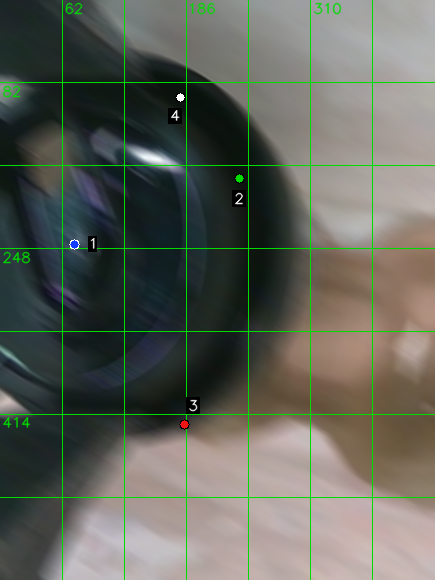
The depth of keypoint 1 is fifteen centimetres.
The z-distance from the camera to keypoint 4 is fourteen centimetres.
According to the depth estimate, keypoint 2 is fourteen centimetres from the camera.
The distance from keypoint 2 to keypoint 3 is five centimetres.
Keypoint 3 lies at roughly fifteen centimetres from the camera.
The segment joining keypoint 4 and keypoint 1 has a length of four centimetres.
